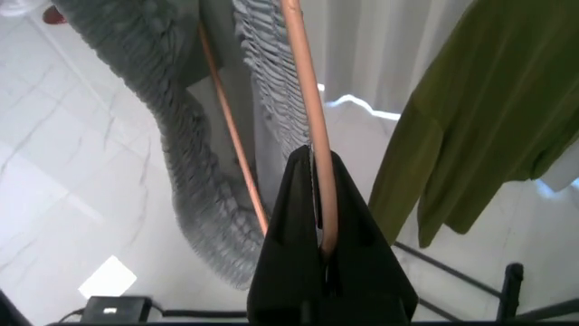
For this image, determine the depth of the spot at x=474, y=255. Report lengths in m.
Looks like 1.010 meters.
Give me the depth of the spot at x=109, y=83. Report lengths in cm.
181.1 centimeters from the camera.
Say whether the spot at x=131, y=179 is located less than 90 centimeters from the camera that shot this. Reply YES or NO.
NO
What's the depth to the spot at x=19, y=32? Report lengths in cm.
Around 231.9 centimeters.
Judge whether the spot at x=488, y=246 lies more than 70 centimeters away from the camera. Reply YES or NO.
YES
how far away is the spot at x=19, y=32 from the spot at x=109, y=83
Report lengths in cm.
127.7 centimeters or so.
